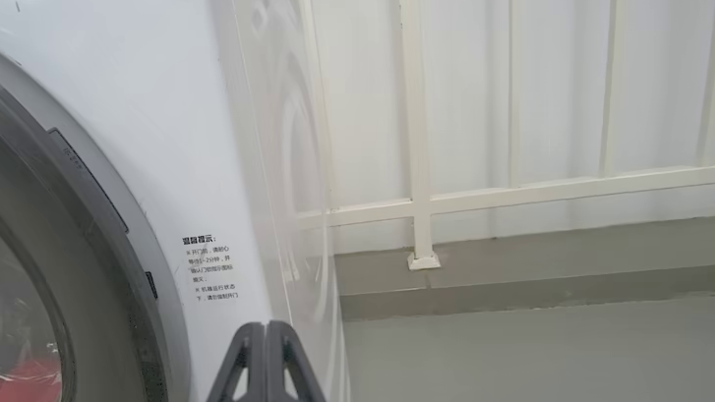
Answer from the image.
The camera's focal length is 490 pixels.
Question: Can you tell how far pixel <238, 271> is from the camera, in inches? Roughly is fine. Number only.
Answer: 12

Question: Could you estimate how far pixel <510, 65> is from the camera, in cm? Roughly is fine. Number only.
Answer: 124

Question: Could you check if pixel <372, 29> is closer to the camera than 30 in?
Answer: no

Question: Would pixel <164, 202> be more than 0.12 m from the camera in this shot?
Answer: yes

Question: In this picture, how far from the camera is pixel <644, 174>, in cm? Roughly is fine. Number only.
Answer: 126

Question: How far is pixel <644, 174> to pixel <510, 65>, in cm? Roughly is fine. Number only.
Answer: 39

